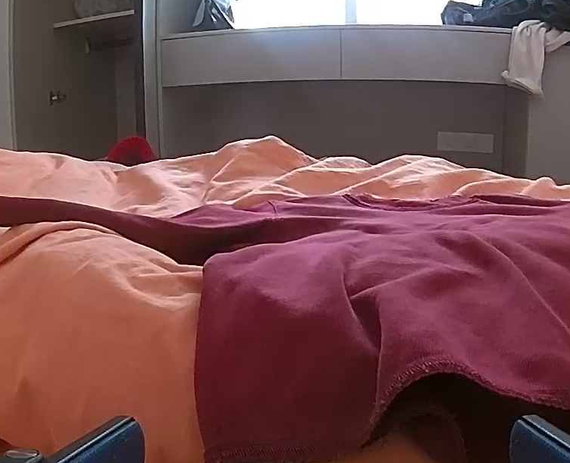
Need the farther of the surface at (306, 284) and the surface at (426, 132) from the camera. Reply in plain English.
The surface at (426, 132) is more distant.

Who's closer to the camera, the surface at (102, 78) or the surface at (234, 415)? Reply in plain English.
The surface at (234, 415), I think.

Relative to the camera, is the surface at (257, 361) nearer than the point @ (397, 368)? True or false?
False.

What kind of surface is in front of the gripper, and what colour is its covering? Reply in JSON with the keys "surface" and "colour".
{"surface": "bed", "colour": "orange"}

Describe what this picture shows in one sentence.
A dark red long-sleeved top lies spread out on rumpled orange bedding, with the tips of a gripper at the bottom edge and a window and grey furniture in the background.

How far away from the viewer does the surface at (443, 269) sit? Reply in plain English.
That's 12.7 inches.

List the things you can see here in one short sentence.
There is a dark red top, orange bedding, a red object behind the bed, an open cupboard, a window, a white cloth, some dark items on the ledge and two gripper tips.

